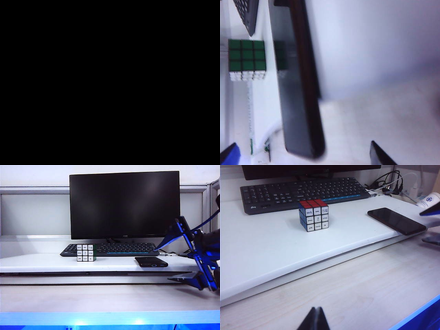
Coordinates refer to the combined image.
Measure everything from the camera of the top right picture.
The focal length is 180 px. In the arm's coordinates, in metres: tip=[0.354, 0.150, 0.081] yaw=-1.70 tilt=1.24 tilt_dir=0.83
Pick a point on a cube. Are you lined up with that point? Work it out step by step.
Cube: at (247, 59)
Spot straight below the gripper: (307, 144)
Error right in the picture ≈ -0.232 m
Error up in the picture ≈ 0.067 m
Picture right, in the arm's axes = (cos(yaw), sin(yaw)) = (cos(-1.70), sin(-1.70)) = (-0.129, -0.992)
Picture up, in the arm's axes = (-sin(yaw), cos(yaw)) = (0.992, -0.129)
Move = error right × picture right + error up × picture up = -0.232 × (-0.129, -0.992) + 0.067 × (0.992, -0.129) = (0.096, 0.222) m
Goal = tip + move = (0.354, 0.150) + (0.096, 0.222) = (0.450, 0.372) m
Distance to move = √(0.096² + 0.222²) = 0.242 m
Lined up (within 0.02 m)? 0.242 ≥ 0.02, so no
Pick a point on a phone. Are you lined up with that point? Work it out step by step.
Phone: at (297, 72)
Spot straight below the gripper: (307, 144)
Error right in the picture ≈ -0.014 m
Error up in the picture ≈ 0.039 m
Picture right, in the arm's axes = (cos(yaw), sin(yaw)) = (cos(-1.70), sin(-1.70)) = (-0.129, -0.992)
Picture up, in the arm's axes = (-sin(yaw), cos(yaw)) = (0.992, -0.129)
Move = error right × picture right + error up × picture up = -0.014 × (-0.129, -0.992) + 0.039 × (0.992, -0.129) = (0.040, 0.009) m
Goal = tip + move = (0.354, 0.150) + (0.040, 0.009) = (0.394, 0.159) m
Distance to move = √(0.040² + 0.009²) = 0.041 m
Lined up (within 0.02 m)? 0.041 ≥ 0.02, so no
